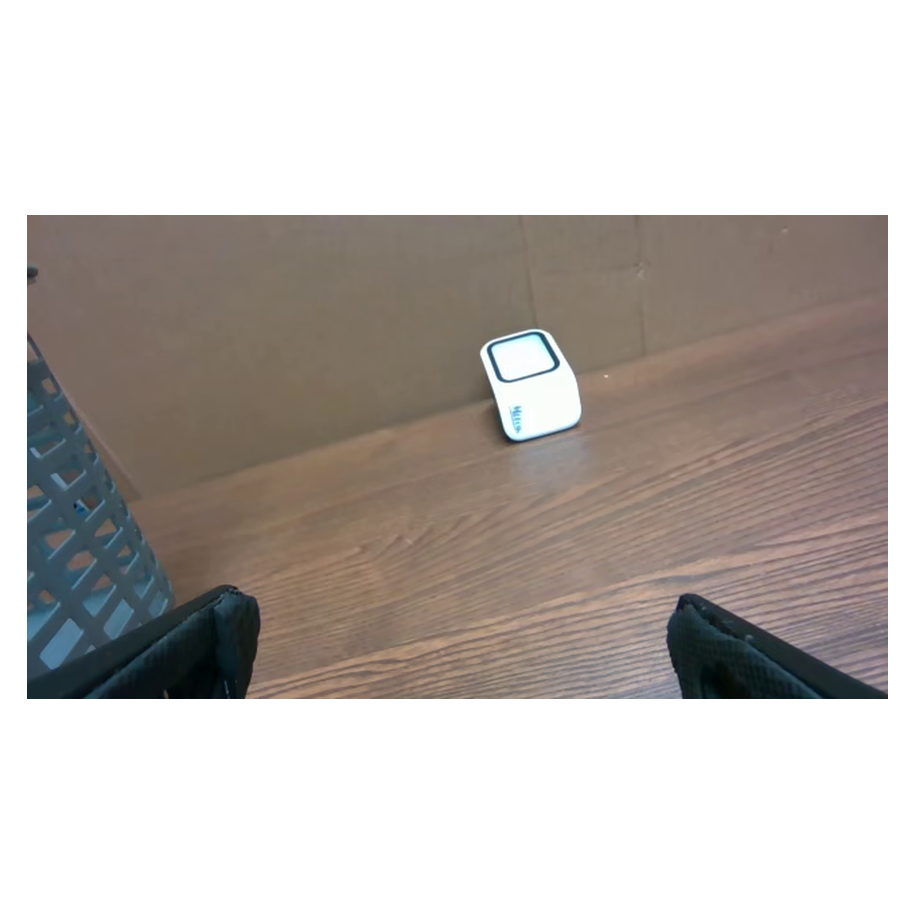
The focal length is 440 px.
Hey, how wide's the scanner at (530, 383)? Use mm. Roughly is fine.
88

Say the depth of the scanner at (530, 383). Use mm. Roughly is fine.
476

